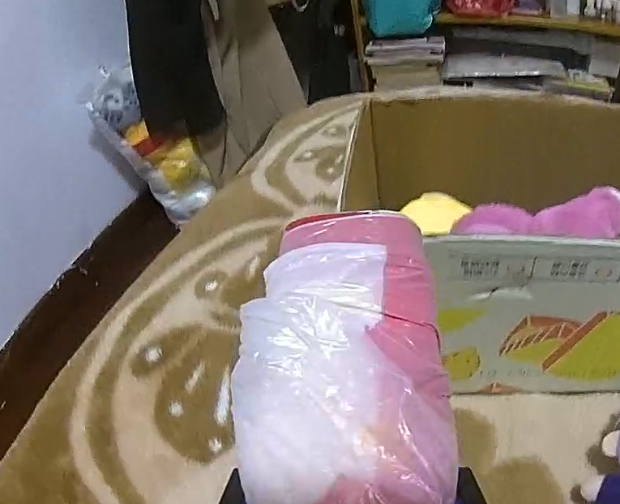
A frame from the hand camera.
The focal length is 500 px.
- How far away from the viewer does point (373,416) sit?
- ~10.4 centimetres
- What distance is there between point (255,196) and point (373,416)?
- ~40.4 centimetres
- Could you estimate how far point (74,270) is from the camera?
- ~115.3 centimetres
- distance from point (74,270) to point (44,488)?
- ~99.5 centimetres
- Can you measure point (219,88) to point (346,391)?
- ~114.9 centimetres
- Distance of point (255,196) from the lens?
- ~49.1 centimetres
